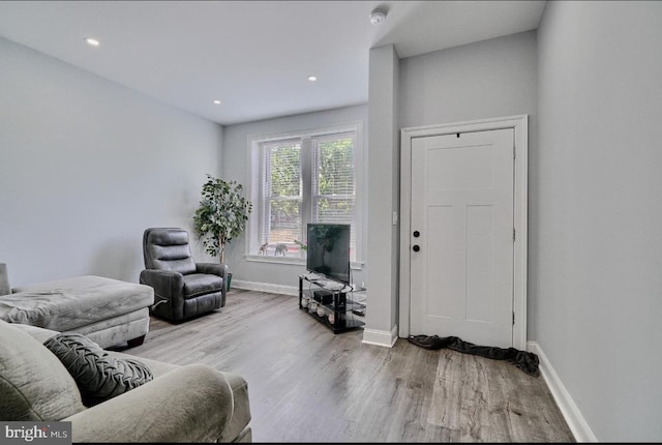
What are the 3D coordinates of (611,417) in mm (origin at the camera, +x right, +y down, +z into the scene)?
(1052, 730, 1100)

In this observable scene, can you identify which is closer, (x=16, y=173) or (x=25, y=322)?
(x=25, y=322)

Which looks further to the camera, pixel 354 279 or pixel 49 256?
pixel 354 279

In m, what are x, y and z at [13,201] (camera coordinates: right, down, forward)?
(-2.73, -0.18, 2.53)

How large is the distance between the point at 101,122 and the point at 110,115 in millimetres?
127

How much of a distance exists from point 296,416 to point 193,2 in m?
2.53

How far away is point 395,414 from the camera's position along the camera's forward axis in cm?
134

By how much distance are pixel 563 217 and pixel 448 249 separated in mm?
920

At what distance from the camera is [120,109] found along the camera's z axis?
130 inches

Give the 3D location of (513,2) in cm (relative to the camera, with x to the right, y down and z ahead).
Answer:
(123, -148, 197)

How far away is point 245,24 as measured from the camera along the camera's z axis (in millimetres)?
2182

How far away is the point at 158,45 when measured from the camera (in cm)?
249

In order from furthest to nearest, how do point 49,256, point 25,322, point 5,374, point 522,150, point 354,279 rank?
point 354,279, point 49,256, point 522,150, point 25,322, point 5,374

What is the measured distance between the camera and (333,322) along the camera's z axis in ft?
9.07

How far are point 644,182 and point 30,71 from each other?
421cm

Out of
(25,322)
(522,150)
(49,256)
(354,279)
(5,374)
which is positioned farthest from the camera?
(354,279)

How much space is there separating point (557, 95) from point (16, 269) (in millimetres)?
4329

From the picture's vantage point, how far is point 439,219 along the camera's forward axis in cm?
252

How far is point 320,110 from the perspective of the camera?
4.02 m

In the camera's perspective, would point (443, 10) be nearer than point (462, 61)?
Yes

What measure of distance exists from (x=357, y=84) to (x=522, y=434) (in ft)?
10.3

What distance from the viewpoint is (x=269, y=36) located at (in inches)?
92.0

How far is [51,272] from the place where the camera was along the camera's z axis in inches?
108
